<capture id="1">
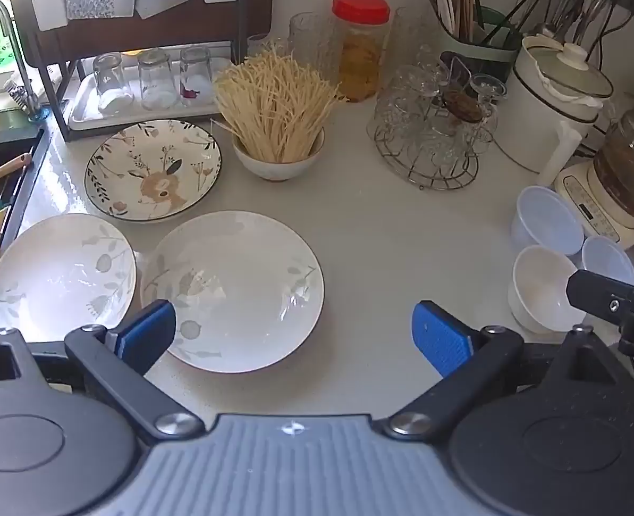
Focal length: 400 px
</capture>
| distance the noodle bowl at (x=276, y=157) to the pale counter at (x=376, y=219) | 148 mm |
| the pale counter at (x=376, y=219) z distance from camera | 504 mm |
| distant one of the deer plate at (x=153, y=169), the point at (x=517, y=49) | the point at (x=517, y=49) |
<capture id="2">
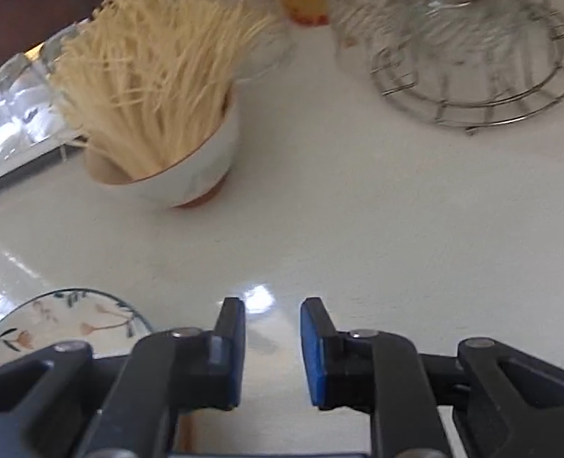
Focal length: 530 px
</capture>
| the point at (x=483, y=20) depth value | 275 mm |
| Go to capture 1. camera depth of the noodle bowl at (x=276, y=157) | 479 mm |
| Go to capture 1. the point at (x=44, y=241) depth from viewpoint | 393 mm |
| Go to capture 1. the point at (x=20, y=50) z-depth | 446 mm |
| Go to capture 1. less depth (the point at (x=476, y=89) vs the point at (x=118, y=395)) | the point at (x=118, y=395) |
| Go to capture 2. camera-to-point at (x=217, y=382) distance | 98 mm |
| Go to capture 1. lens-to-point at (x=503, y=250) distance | 504 mm |
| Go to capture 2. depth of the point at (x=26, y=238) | 436 mm |
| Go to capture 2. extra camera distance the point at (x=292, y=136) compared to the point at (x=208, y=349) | 292 mm |
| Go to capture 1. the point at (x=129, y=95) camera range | 562 mm |
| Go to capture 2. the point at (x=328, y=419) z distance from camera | 260 mm |
